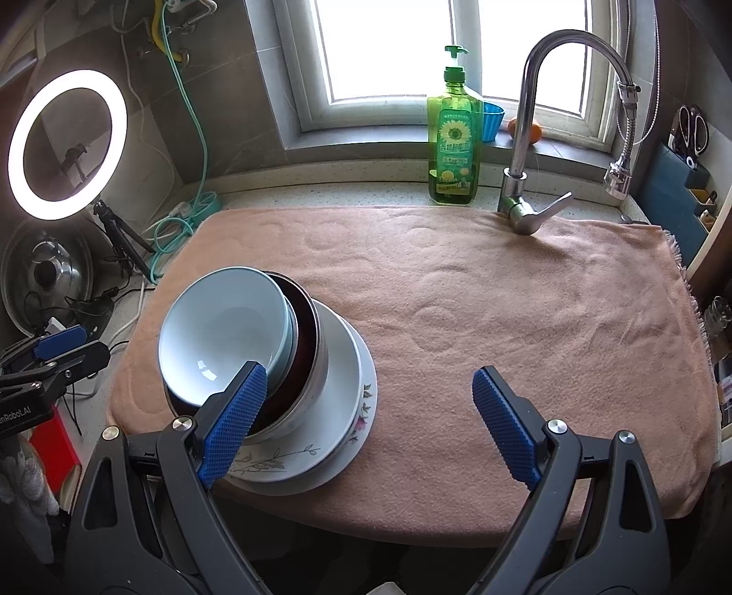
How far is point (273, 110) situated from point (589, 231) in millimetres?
621

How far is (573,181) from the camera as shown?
434 mm

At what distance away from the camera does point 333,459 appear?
195mm

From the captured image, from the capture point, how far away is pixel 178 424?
2.61 inches

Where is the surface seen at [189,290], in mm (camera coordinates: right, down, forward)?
(-142, 1, 193)

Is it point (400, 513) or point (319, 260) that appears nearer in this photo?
point (400, 513)

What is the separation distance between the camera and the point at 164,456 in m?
0.052

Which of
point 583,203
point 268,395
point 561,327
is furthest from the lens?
point 583,203

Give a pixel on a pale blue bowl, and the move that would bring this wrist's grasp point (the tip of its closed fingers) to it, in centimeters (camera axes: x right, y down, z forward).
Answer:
(223,320), offset (-11.6, -1.1, 7.5)

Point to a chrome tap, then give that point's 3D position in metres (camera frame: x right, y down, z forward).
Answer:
[523, 130], at (0.206, -0.209, 0.285)

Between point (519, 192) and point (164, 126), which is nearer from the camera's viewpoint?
point (519, 192)

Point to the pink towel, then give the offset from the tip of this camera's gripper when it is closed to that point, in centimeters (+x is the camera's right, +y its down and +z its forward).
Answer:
(503, 297), offset (15.5, -2.7, 16.8)

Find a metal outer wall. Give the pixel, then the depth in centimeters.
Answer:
(306, 334), 17.8 centimeters

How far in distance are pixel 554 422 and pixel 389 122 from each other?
2.101 feet

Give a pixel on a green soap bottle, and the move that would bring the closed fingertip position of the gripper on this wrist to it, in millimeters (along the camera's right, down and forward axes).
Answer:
[453, 137], offset (132, -269, 246)

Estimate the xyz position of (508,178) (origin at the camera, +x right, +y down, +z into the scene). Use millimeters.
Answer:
(206, -162, 351)

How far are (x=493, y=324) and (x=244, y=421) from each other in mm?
264

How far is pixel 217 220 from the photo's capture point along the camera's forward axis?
1.565 ft

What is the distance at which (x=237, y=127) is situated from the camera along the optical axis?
1.631 feet

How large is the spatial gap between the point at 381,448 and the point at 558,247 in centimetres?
34.2

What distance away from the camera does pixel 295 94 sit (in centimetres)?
52.3

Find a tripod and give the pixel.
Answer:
(116, 230)

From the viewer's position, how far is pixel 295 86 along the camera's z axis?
50.6 cm
